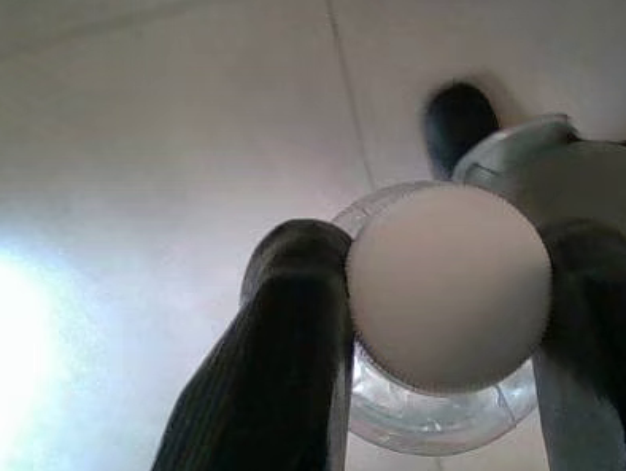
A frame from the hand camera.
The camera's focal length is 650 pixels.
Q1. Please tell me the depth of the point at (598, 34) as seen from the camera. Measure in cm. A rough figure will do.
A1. The camera is 54 centimeters from the point at (598, 34).

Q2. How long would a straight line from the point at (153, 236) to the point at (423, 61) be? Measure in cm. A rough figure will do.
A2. roughly 32 centimeters

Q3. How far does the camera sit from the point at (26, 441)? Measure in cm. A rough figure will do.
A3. The point at (26, 441) sits about 80 centimeters away.

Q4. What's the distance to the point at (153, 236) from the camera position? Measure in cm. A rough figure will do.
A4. It's roughly 68 centimeters from the lens.

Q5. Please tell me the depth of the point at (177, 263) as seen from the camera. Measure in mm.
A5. I'd estimate 684 millimeters.

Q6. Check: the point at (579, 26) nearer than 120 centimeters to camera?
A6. Yep

